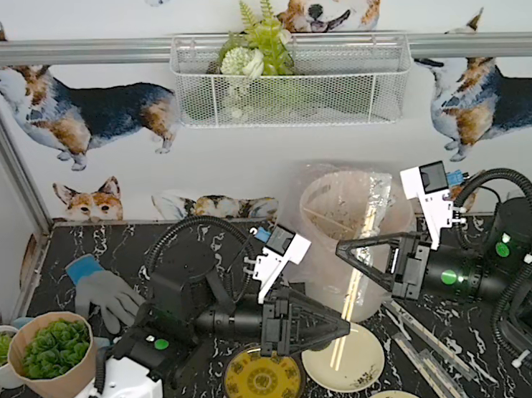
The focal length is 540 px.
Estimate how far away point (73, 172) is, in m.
1.171
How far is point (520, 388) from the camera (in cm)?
97.1
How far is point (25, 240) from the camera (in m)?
1.221
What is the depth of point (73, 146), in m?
1.132
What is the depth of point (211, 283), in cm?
55.8
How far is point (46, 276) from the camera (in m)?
1.149
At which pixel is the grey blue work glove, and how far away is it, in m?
(117, 303), 1.064 m
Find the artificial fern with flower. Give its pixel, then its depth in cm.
(258, 69), 83.1 cm
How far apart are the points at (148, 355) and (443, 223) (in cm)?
34.6
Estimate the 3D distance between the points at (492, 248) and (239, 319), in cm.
28.0
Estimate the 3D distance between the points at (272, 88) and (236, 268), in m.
0.418
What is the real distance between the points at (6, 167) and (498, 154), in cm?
103.9
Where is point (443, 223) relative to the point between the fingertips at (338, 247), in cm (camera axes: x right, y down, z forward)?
10.9, -2.4, -3.7
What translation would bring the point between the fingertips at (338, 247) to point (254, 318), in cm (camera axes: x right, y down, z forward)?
-9.7, 8.1, -0.4
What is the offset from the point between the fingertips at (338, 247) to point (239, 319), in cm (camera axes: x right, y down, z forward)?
-11.4, 8.3, -0.4
